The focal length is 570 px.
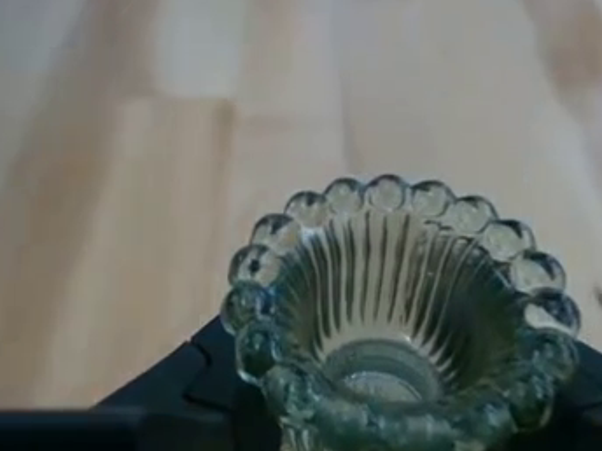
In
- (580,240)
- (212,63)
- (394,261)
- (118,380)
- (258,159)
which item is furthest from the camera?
(212,63)

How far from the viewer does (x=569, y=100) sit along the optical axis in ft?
0.769

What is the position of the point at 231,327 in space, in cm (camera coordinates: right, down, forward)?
(-0.9, 1.3, 7.3)

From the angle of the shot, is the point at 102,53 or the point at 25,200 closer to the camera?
the point at 25,200

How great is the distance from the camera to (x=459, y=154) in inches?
8.48

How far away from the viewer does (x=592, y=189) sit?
0.668 feet

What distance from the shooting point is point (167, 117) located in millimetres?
231

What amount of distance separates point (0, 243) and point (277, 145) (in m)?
0.103

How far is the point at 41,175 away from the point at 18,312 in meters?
0.058

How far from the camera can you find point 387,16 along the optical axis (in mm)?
275

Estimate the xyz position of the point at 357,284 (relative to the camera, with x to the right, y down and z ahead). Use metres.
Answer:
(0.009, 0.009, 0.089)

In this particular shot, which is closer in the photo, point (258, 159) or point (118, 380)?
point (118, 380)

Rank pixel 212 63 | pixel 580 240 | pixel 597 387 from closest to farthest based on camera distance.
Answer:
pixel 597 387 < pixel 580 240 < pixel 212 63

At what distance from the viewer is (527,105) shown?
233 mm

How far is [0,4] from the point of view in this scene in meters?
0.286

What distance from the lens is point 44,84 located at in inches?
9.65

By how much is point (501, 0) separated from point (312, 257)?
25.4 centimetres

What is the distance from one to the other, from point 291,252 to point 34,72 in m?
0.218

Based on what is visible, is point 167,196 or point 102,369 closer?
point 102,369

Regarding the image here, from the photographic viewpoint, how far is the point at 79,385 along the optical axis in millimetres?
162

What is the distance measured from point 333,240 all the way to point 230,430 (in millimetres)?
34

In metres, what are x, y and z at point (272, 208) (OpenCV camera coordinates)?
(-0.010, -0.006, 0.201)
